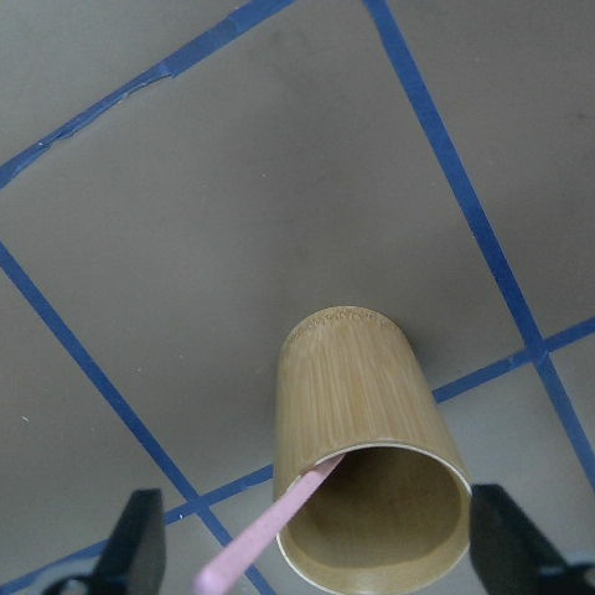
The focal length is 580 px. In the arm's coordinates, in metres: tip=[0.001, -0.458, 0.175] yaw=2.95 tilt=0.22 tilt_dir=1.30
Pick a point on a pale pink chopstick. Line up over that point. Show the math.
Pale pink chopstick: at (223, 570)
Going straight down, the gripper lands at: (297, 298)
Error right in the picture ~ -0.023 m
Error up in the picture ~ 0.003 m
Picture right, in the arm's axes = (cos(yaw), sin(yaw)) = (cos(2.95), sin(2.95)) = (-0.982, 0.190)
Picture up, in the arm's axes = (-sin(yaw), cos(yaw)) = (-0.190, -0.982)
Move = error right * picture right + error up * picture up = -0.023 * (-0.982, 0.190) + 0.003 * (-0.190, -0.982) = (0.022, -0.007) m
Goal = tip + move = (0.001, -0.458) + (0.022, -0.007) = (0.023, -0.465) m
Distance to move = sqrt(0.022**2 + (-0.007)**2) = 0.023 m
Lined up before the move (within 0.02 m)? 0.023 >= 0.02, so no
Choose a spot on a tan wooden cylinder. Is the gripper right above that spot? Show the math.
Tan wooden cylinder: at (383, 527)
Going straight down, the gripper lands at: (297, 298)
Error right in the picture ~ 0.037 m
Error up in the picture ~ -0.082 m
Picture right, in the arm's axes = (cos(yaw), sin(yaw)) = (cos(2.95), sin(2.95)) = (-0.982, 0.190)
Picture up, in the arm's axes = (-sin(yaw), cos(yaw)) = (-0.190, -0.982)
Move = error right * picture right + error up * picture up = 0.037 * (-0.982, 0.190) + (-0.082) * (-0.190, -0.982) = (-0.021, 0.088) m
Goal = tip + move = (0.001, -0.458) + (-0.021, 0.088) = (-0.020, -0.370) m
Distance to move = sqrt((-0.021)**2 + 0.088**2) = 0.090 m
Lined up (within 0.02 m)? 0.090 >= 0.02, so no
